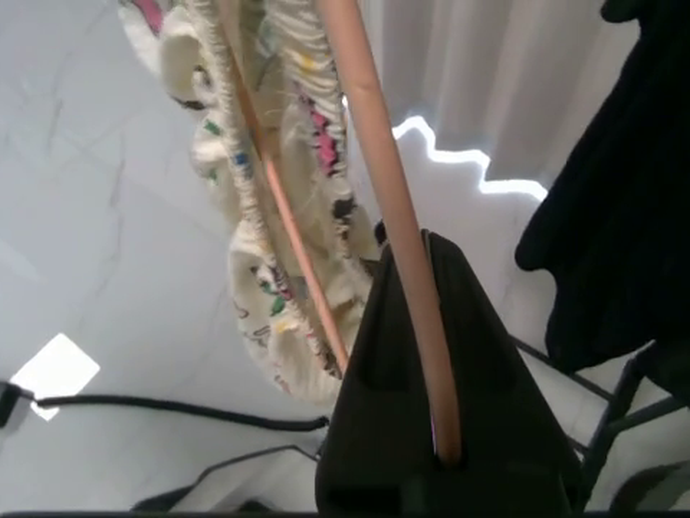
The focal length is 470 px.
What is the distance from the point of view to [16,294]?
123.6 centimetres

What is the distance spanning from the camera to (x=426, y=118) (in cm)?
144.6

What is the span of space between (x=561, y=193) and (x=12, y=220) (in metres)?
1.407

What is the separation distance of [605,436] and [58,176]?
1605mm

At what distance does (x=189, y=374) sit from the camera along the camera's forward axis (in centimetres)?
112.7

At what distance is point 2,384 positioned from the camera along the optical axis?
109.7cm

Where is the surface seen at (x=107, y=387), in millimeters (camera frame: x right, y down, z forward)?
(-553, 301, 1119)

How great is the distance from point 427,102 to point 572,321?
3.104 feet

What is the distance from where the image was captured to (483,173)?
1.350 m

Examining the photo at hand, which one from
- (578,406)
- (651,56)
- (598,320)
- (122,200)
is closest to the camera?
(651,56)

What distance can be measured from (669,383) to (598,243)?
23.5cm

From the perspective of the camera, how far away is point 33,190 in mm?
1384

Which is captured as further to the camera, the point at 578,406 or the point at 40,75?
the point at 40,75

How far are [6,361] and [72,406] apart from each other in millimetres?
213

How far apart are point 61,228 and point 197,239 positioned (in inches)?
14.90

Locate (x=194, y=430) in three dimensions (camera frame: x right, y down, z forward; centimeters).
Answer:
(-33.5, 38.6, 106.4)

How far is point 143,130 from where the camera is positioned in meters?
1.497

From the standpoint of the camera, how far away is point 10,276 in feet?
4.134

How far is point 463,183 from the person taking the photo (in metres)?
1.344

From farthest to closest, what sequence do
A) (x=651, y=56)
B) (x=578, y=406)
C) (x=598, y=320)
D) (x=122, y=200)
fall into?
(x=122, y=200)
(x=578, y=406)
(x=598, y=320)
(x=651, y=56)

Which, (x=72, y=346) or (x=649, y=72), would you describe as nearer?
(x=649, y=72)

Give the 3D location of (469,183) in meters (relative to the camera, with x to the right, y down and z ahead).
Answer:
(0.367, -0.223, 1.341)

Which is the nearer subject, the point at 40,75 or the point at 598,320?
the point at 598,320
